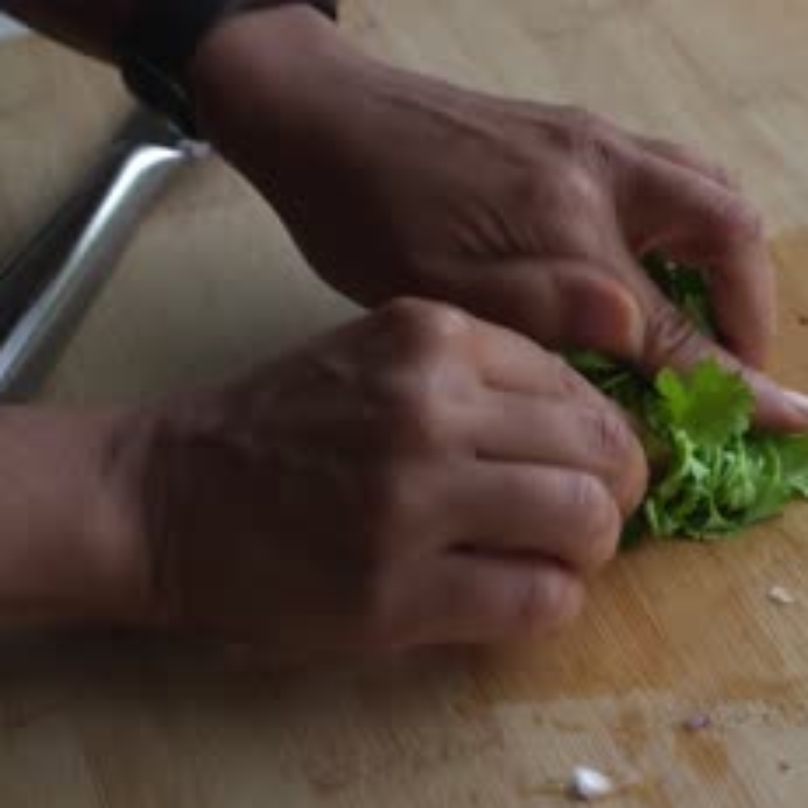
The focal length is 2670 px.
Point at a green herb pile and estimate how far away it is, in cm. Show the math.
Pixel: (704, 438)
Opposite edges: (648, 260), (753, 522)
Size in the image = sqrt((753 - 648)^2 + (522 - 260)^2) = 282 px
Actual size ≈ 6.6 cm
Depth = focal length * actual size / size in the image = 2670 * 6.6 / 282 = 62.5 cm
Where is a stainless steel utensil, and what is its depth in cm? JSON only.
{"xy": [57, 274], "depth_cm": 68.2}
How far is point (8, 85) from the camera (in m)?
0.77
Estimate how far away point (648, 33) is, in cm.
79.2
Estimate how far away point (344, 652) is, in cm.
59.4
